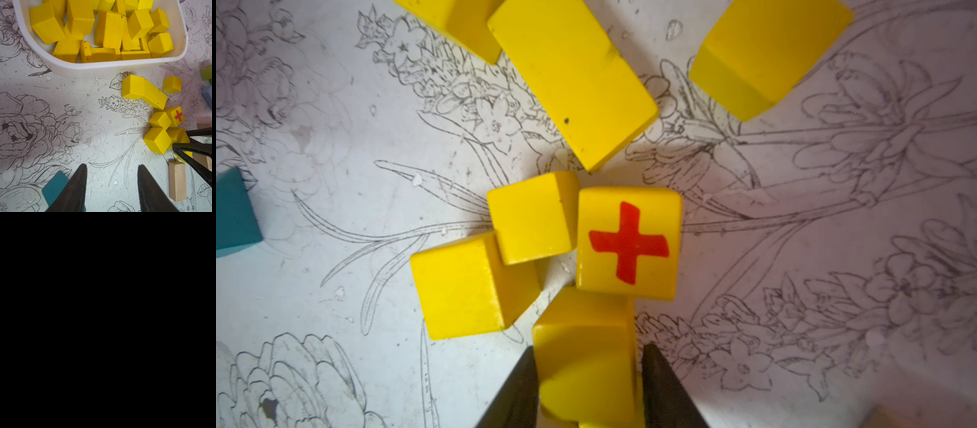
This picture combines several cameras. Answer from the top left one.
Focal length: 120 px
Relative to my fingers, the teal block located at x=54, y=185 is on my left.
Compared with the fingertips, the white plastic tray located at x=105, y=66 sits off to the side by 1 cm to the left.
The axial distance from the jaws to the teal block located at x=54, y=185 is 3 cm.
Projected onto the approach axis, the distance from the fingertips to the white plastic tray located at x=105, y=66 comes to 8 cm.
